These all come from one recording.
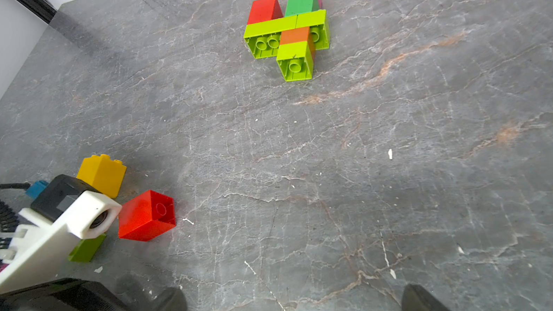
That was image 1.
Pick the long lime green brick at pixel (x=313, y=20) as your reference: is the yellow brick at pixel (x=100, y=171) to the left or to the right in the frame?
left
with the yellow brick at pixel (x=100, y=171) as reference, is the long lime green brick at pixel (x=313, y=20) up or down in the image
up
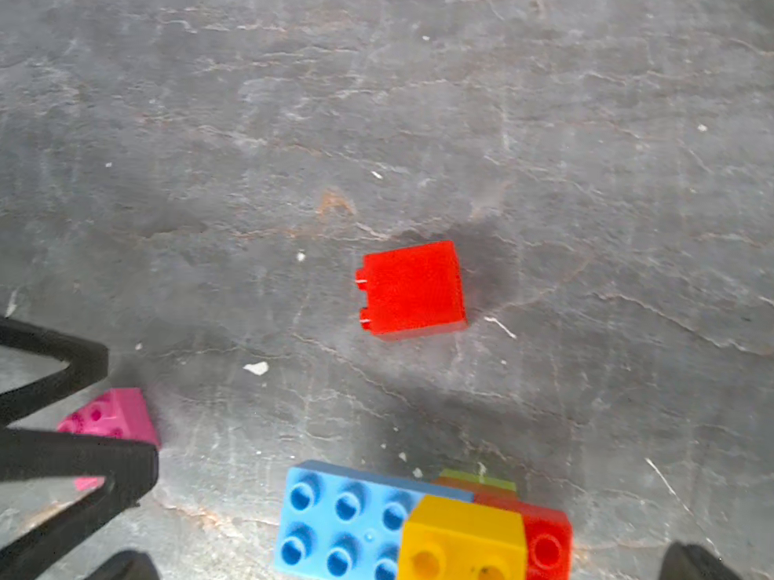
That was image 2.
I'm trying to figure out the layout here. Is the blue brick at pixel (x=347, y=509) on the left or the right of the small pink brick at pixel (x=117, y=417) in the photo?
right
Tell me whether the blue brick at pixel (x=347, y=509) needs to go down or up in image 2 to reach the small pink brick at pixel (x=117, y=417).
up
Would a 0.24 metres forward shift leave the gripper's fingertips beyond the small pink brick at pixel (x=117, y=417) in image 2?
yes
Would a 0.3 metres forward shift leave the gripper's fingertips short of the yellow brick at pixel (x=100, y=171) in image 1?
no
